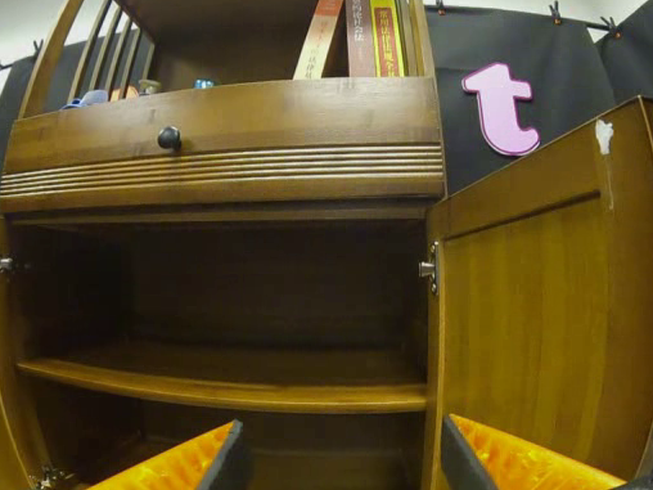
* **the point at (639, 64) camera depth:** 33.3 inches
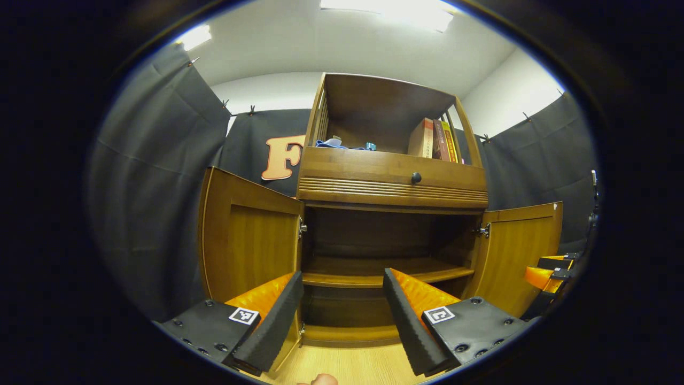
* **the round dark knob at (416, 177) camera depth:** 15.5 inches
